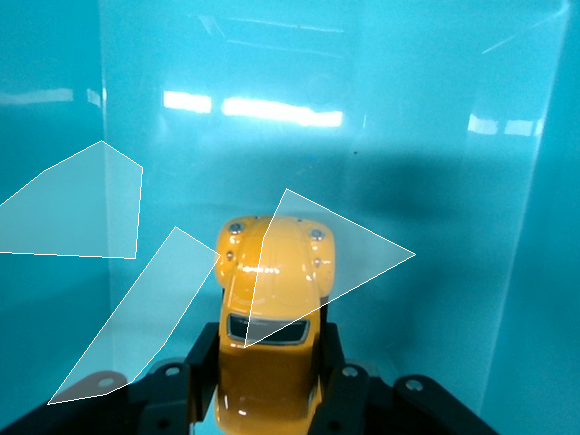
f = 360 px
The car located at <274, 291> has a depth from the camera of 5.4 inches.
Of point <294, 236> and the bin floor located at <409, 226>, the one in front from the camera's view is point <294, 236>.
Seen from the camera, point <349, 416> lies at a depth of 3.5 inches.
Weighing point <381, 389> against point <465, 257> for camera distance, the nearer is point <381, 389>.
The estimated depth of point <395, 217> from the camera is 7.4 inches.
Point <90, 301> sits 7.6 inches from the camera.
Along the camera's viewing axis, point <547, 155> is 6.8 inches out.
